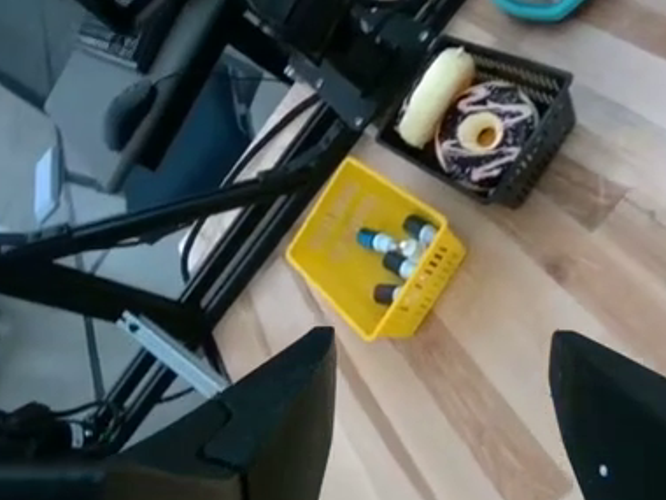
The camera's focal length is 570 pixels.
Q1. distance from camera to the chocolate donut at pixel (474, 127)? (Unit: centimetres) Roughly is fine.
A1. about 44 cm

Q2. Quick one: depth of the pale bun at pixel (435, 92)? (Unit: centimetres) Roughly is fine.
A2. about 43 cm

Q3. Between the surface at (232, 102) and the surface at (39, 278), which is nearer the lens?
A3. the surface at (39, 278)

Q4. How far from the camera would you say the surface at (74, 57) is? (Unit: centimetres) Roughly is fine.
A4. about 135 cm

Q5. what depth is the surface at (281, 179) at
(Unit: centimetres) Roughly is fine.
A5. about 61 cm

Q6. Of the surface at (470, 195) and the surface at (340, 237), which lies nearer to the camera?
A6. the surface at (470, 195)

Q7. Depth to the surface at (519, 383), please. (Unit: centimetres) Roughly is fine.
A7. about 40 cm

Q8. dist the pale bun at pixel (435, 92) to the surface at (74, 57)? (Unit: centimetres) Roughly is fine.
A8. about 117 cm

